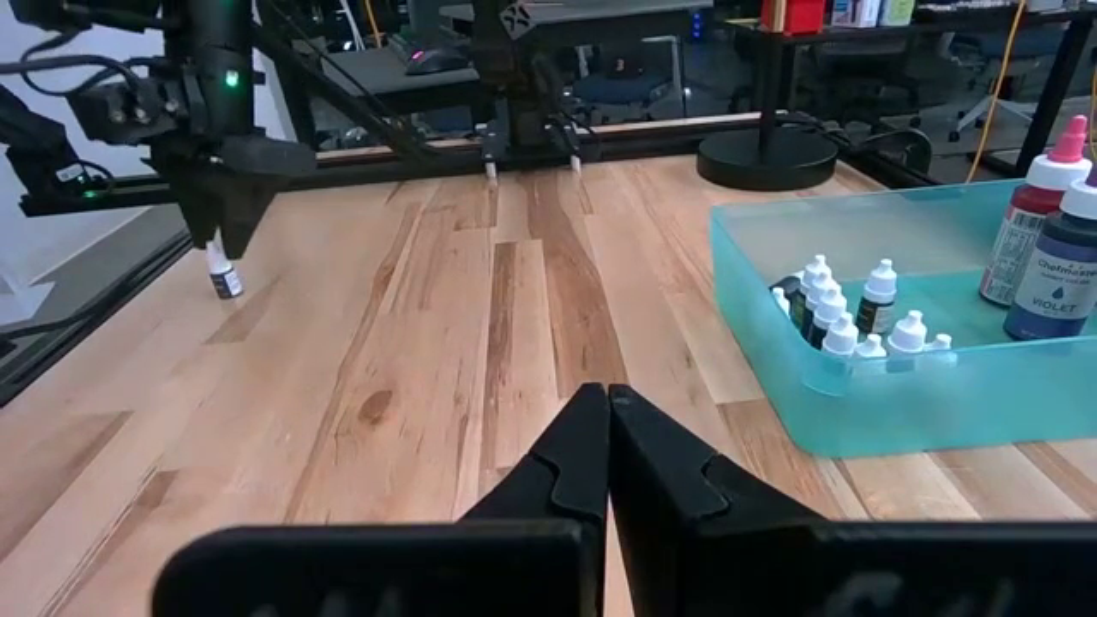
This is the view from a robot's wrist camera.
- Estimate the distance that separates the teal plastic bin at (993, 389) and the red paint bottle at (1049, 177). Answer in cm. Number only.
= 16.6
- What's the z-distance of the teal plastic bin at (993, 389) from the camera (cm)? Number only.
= 25.3
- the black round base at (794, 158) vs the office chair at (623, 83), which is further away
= office chair
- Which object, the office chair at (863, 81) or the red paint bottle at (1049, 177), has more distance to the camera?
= office chair
